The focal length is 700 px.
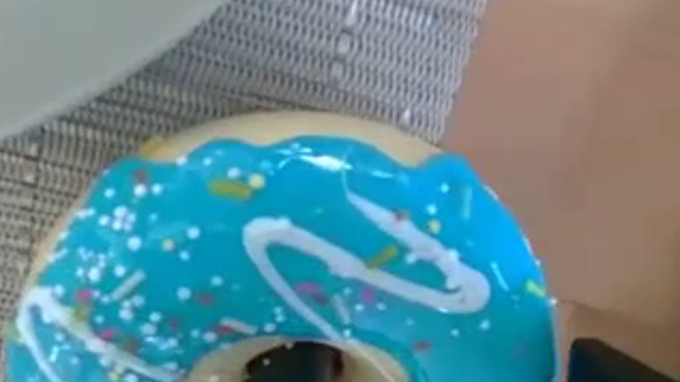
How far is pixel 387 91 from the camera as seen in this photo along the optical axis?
0.11 meters

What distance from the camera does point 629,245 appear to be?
12.4cm

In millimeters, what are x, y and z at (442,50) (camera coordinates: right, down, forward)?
(16, -22, 109)

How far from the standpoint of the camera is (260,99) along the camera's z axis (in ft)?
0.36

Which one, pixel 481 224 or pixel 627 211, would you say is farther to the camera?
pixel 627 211

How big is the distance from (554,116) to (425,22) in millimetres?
27

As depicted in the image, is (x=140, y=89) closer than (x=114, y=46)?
No

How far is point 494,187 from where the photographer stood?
0.12 metres

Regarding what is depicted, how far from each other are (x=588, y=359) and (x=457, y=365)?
0.061 feet

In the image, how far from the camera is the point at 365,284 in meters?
0.09

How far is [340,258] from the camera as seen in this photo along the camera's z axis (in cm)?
8.7

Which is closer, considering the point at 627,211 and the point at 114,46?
the point at 114,46

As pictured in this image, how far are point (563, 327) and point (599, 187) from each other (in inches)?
1.14

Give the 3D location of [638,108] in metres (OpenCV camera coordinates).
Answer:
(0.050, -0.014, 0.115)

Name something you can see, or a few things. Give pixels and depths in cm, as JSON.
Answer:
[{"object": "blue donut", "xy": [207, 258], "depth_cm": 8.7}]

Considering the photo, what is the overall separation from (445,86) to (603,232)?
0.135 feet

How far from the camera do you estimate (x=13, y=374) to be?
9.6 centimetres

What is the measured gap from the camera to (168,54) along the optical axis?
107mm
